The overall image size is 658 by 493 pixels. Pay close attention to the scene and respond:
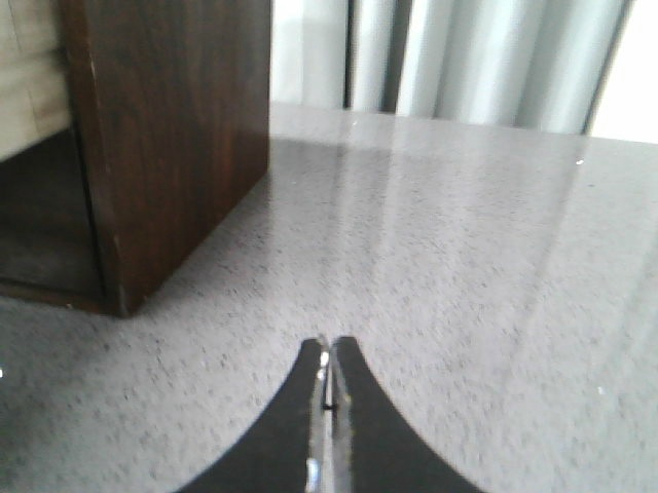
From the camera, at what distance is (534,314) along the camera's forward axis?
32.1cm

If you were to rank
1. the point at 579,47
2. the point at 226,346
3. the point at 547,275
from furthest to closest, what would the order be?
the point at 579,47 → the point at 547,275 → the point at 226,346

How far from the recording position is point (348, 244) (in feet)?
1.268

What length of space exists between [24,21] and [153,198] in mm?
113

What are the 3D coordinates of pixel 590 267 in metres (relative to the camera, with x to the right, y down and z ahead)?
(0.192, 0.024, 0.378)

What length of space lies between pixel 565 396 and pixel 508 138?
45.9 centimetres

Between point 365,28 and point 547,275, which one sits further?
point 365,28

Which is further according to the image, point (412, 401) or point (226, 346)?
point (226, 346)

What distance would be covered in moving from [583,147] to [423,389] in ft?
1.647

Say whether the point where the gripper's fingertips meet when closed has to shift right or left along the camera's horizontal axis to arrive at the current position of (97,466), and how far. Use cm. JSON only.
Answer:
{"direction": "left", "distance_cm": 9.8}

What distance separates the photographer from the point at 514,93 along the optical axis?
0.702 meters

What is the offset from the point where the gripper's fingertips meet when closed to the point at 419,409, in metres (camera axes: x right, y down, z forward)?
(0.042, 0.054, 0.131)

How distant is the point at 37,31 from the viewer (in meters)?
0.205

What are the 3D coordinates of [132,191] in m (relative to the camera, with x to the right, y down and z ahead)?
(-0.106, -0.023, 0.267)

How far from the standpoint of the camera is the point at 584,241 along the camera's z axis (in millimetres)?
414

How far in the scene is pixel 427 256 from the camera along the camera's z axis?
378 millimetres

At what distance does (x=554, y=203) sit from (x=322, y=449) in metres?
0.446

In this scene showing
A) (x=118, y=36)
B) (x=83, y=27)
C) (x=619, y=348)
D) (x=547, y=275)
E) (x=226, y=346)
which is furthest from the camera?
(x=547, y=275)

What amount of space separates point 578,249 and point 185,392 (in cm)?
31.5

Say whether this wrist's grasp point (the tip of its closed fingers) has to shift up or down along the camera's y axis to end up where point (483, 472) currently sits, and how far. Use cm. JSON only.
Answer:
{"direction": "down", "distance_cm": 7.1}

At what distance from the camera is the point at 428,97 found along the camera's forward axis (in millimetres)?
711

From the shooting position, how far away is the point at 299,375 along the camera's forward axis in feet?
0.308

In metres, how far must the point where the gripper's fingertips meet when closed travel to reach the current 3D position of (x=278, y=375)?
0.153

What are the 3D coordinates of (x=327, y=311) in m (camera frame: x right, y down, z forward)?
(-0.003, 0.047, 0.311)

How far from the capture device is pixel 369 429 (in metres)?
0.077

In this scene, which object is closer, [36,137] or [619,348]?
[36,137]

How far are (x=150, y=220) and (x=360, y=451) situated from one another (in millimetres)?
248
